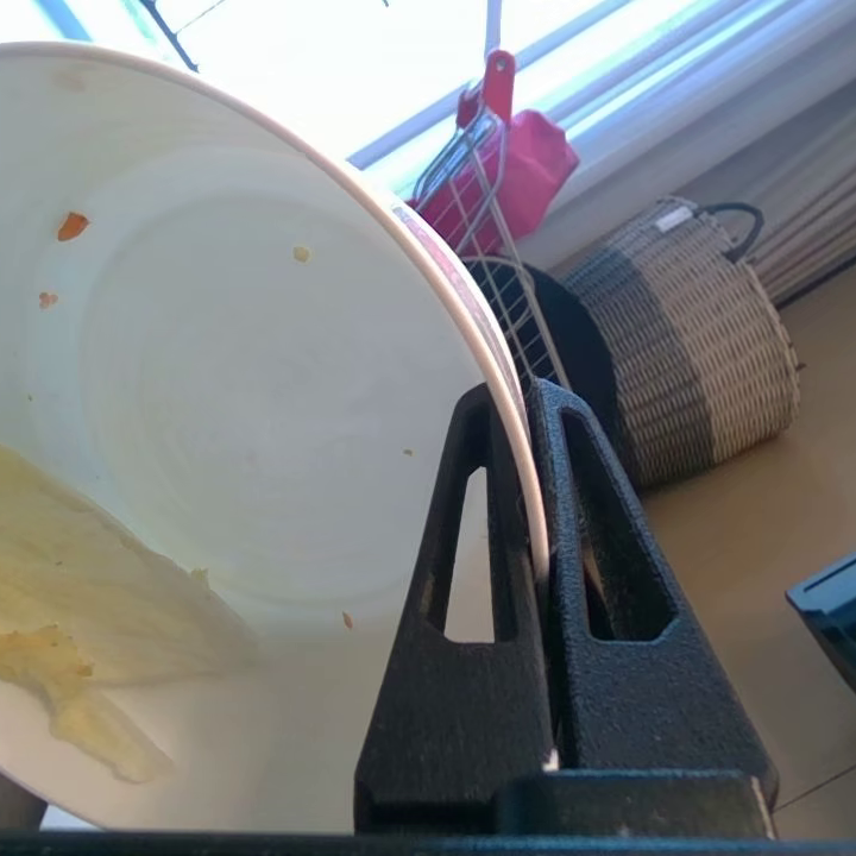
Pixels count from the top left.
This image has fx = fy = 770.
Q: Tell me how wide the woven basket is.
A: 23.7 cm
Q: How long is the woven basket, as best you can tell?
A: 39.6 cm
